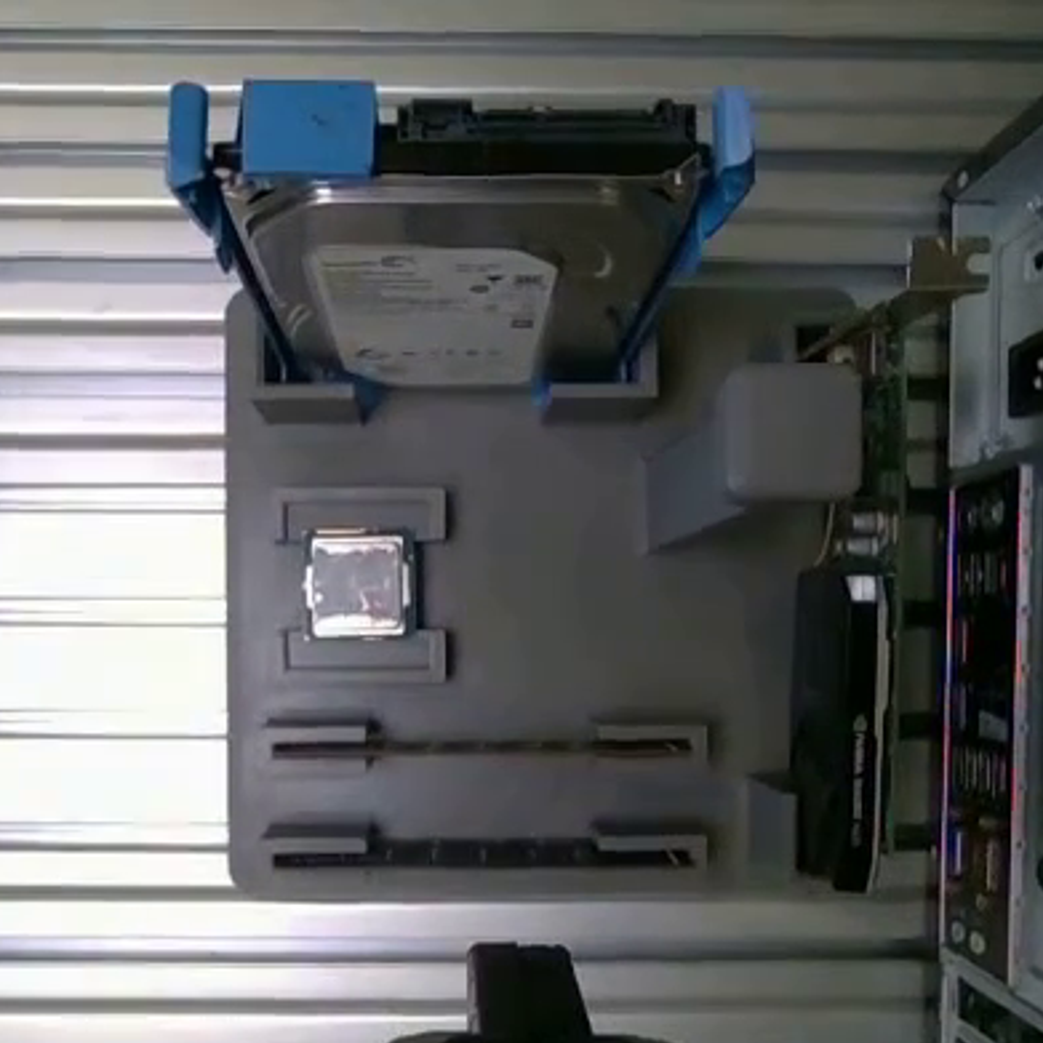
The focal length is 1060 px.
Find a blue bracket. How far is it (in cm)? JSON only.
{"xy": [308, 126], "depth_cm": 20.5}
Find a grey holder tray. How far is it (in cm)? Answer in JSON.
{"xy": [526, 572], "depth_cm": 35.7}
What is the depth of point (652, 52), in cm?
36.4
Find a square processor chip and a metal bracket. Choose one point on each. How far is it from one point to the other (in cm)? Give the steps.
Square processor chip: at (358, 585), depth ≈ 34.6 cm
Metal bracket: at (945, 268), depth ≈ 23.9 cm
Offset in the image plane ≈ 15.7 cm
Depth offset = 34.6 − 23.9 = 10.7 cm
Total distance = √(offset in the image plane² + depth offset²) = √(15.7² + 10.7²) = 19.0 cm
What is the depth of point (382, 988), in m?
0.367
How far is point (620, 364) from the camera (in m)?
0.326
